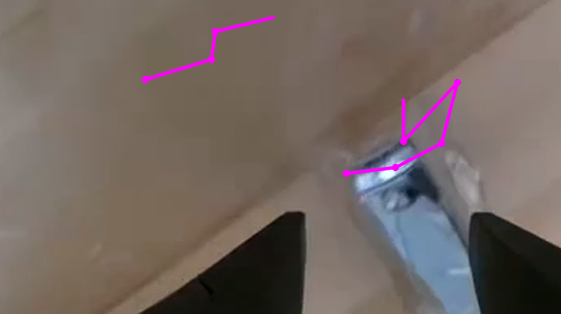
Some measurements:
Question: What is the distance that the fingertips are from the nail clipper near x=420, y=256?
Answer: 1.1 in

